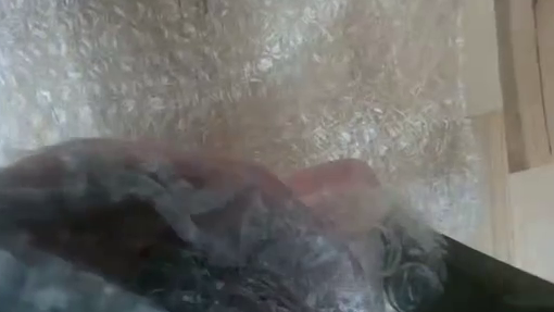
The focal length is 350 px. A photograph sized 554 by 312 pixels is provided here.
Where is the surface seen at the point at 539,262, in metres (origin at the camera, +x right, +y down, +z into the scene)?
(0.130, 0.053, 0.179)

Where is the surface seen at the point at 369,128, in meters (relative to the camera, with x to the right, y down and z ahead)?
(0.040, -0.012, 0.156)

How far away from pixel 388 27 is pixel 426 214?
8.6 cm

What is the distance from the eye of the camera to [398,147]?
15.9 centimetres

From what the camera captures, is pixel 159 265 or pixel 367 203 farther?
pixel 367 203

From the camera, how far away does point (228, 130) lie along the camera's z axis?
14.8cm

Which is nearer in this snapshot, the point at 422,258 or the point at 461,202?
the point at 422,258

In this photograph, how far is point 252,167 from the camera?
0.150 meters

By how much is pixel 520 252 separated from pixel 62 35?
0.228m

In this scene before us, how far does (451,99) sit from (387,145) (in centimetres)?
3.5

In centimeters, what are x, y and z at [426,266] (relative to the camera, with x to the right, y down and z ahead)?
(3.2, 2.4, 7.7)

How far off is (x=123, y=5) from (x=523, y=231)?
0.206m

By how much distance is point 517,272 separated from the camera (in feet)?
0.216

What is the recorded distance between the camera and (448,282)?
0.231 ft

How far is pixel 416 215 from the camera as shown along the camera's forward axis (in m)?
0.166

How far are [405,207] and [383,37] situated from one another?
0.249 feet

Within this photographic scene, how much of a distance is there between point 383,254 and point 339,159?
65mm

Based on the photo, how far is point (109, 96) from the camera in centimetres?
13.9

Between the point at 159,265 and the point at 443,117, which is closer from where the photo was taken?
the point at 159,265

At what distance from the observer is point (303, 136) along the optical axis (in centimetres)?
15.2

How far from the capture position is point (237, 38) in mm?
142
